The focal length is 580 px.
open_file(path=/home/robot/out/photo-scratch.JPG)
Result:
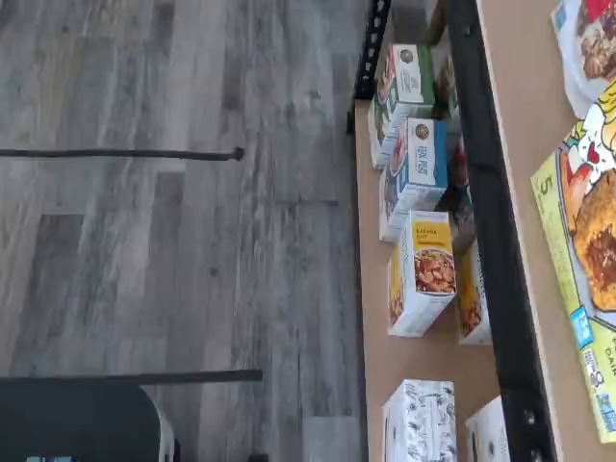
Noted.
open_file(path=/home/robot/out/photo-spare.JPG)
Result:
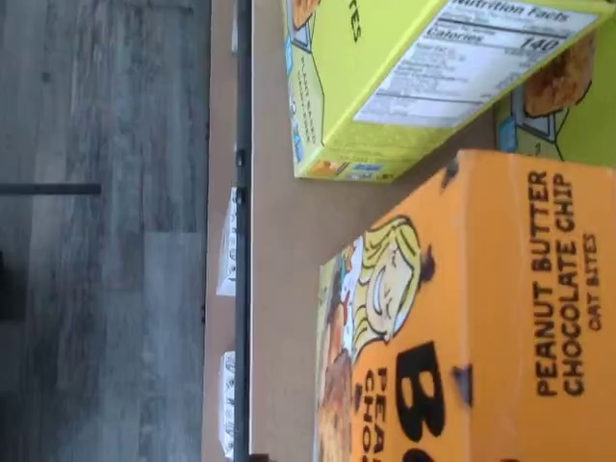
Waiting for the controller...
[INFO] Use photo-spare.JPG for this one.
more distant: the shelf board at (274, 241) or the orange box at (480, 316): The shelf board
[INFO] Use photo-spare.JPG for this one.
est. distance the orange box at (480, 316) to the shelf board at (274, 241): 15.6 cm
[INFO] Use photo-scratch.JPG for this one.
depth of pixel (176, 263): 105.9 cm
